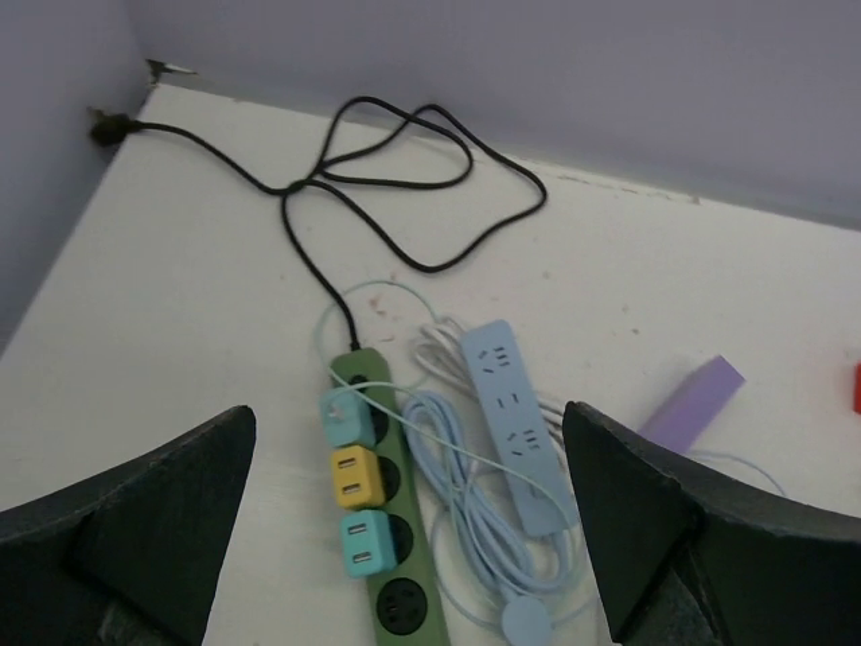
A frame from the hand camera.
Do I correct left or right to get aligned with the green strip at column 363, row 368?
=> My answer: left.
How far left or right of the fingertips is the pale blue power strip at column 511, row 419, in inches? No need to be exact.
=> 3 inches right or so.
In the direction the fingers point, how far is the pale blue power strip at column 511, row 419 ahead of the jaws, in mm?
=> It's 144 millimetres.
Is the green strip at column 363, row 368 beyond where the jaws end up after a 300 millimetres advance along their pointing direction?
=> No.
